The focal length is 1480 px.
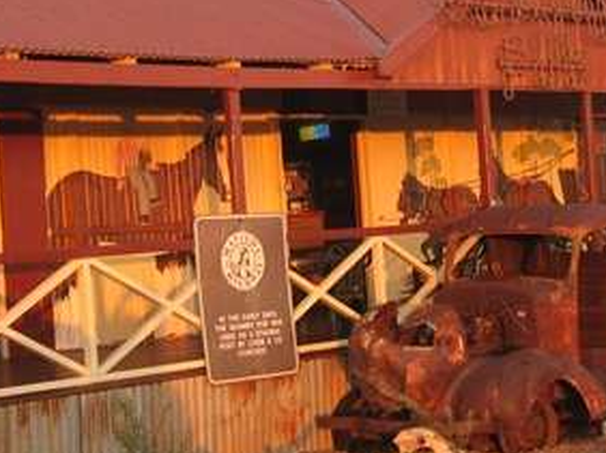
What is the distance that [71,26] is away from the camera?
1156 cm

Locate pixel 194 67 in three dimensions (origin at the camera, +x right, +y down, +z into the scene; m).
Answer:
(-0.87, -1.28, 11.91)

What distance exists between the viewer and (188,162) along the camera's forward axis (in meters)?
15.1

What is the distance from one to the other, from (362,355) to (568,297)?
168cm

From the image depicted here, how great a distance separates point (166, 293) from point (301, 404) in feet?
9.19

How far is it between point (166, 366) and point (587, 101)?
593 centimetres

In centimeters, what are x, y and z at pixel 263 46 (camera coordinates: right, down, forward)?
(-34, -154, 1257)

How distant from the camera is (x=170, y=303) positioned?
11.7 m

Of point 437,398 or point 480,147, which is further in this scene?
point 480,147

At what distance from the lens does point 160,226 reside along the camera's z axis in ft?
48.2

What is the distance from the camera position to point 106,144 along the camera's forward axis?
1447 cm

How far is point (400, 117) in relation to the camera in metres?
17.0

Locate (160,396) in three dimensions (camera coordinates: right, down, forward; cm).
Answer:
(-110, 130, 1155)

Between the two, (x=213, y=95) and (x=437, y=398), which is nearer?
(x=437, y=398)

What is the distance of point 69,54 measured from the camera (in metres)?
11.1

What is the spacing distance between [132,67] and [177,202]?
11.8 ft

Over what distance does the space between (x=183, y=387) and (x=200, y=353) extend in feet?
4.14

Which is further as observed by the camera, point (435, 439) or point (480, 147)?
point (480, 147)

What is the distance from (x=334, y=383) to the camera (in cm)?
1290

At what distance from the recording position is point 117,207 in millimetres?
14489

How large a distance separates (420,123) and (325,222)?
163 centimetres
